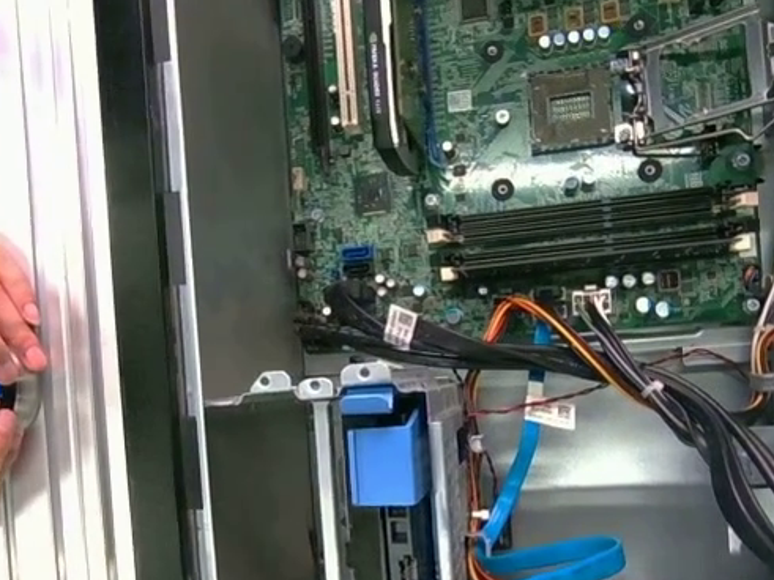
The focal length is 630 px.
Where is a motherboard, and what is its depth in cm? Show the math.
Pixel: (494, 145)
Edge pixels: (290, 163), (760, 163)
Apparent size = 760 - 290 = 470 px
Real size ≈ 25.1 cm
Distance from the camera = focal length × real size / apparent size = 630 × 25.1 / 470 = 33.6 cm
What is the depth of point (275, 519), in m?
0.31
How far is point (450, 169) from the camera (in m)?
0.34
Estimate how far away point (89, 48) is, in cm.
41.7
